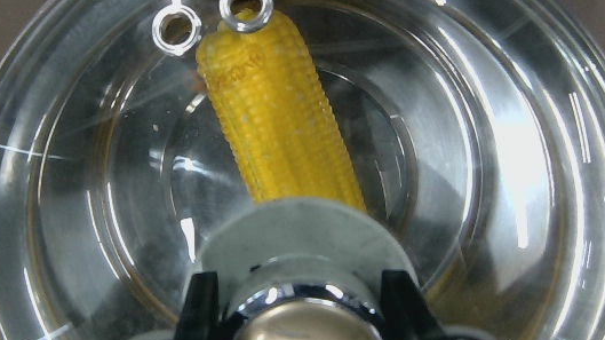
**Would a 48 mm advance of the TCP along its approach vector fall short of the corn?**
yes

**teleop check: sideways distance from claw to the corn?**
10 mm to the left

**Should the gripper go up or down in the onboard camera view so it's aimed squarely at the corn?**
up

